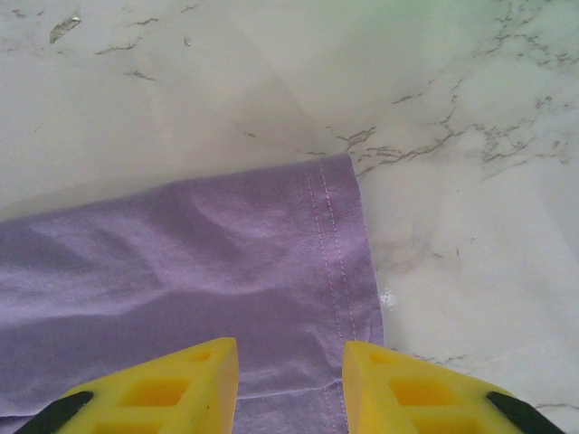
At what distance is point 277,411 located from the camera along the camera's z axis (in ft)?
0.59

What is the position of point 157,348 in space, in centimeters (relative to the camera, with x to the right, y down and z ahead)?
(-6.0, 5.9, 16.3)

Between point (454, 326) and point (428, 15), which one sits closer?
point (428, 15)

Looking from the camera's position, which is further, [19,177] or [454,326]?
[454,326]

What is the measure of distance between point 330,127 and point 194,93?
0.200 feet

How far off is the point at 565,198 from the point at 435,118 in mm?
81

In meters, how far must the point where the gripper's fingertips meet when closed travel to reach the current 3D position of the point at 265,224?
0.07

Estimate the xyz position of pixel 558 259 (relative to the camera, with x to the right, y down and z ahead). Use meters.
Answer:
(0.140, 0.021, 0.183)

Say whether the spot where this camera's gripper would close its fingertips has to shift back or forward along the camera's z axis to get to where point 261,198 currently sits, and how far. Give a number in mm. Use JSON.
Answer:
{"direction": "forward", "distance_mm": 63}

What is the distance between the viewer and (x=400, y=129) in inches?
6.43

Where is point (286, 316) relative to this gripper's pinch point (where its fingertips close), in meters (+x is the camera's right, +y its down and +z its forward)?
(-0.002, 0.010, 0.076)

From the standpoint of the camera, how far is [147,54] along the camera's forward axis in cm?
14.7

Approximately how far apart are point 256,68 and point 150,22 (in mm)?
47

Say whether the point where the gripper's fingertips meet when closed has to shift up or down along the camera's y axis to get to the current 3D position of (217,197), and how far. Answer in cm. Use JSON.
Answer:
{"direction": "up", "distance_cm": 4.6}

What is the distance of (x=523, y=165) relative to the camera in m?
0.17

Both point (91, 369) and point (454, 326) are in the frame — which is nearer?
point (91, 369)

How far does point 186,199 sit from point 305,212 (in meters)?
0.05

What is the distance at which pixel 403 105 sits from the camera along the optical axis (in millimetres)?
162

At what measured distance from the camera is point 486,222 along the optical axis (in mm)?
175

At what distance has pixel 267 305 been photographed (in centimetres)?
16.8

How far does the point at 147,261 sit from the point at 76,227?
0.03 metres

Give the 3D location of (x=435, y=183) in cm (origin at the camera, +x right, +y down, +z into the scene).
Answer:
(7.0, -1.8, 16.9)

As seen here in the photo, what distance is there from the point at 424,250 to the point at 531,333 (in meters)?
0.08

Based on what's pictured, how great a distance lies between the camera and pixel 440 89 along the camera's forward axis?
162mm

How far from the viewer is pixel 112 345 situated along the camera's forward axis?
0.529 feet
